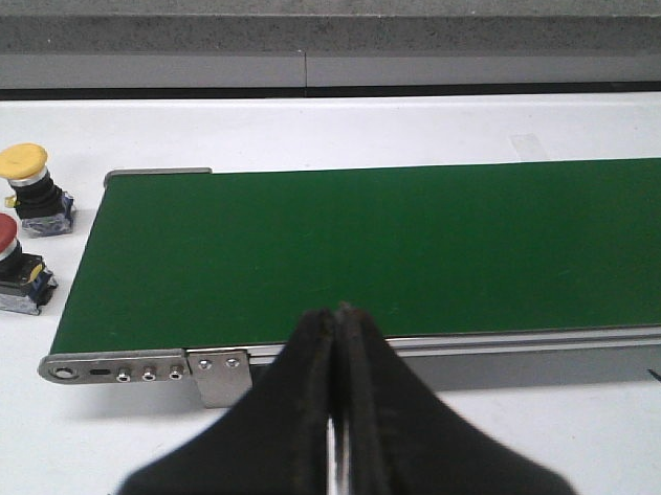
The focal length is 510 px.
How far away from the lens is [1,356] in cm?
36.4

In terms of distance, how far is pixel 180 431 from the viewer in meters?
0.334

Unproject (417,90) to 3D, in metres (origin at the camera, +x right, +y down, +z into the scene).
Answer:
(0.100, -0.181, 0.585)

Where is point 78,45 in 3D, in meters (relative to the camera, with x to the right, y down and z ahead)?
(-0.254, -0.204, 0.515)

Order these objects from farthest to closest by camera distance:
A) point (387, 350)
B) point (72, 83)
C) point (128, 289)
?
point (72, 83) > point (128, 289) > point (387, 350)

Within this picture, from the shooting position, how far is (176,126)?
53.6 cm

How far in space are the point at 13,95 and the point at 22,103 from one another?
16mm

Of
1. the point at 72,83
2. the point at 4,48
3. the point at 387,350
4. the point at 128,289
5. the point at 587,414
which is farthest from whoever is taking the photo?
the point at 72,83

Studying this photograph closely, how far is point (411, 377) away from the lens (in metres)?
0.079

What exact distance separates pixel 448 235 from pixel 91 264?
0.237 meters

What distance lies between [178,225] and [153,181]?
5.1cm

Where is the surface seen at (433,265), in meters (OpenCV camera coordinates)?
(0.067, 0.012, 0.337)

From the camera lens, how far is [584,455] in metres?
0.328

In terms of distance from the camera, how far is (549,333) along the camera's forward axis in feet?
1.006

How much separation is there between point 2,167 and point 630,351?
1.567 feet

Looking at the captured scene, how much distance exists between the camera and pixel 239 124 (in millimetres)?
542

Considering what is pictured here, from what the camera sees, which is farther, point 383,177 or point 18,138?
point 18,138

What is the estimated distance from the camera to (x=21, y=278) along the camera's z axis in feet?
1.186

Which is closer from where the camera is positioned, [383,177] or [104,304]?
[104,304]

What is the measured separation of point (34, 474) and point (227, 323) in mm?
148

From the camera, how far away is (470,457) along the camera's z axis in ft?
0.198

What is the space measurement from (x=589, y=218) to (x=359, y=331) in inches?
12.99

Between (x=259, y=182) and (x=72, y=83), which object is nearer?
(x=259, y=182)
